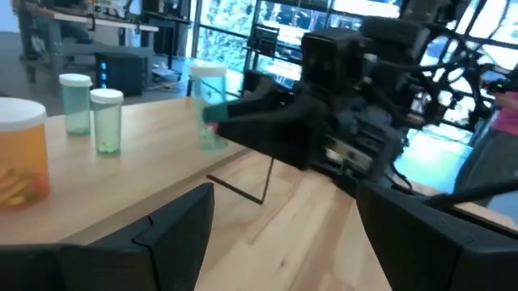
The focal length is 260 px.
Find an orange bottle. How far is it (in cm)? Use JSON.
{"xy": [24, 161], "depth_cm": 16.7}
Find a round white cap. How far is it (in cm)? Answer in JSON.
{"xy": [110, 96], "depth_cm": 23.9}
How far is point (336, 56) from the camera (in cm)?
21.6
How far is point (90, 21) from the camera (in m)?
2.665
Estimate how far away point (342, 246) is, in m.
0.431
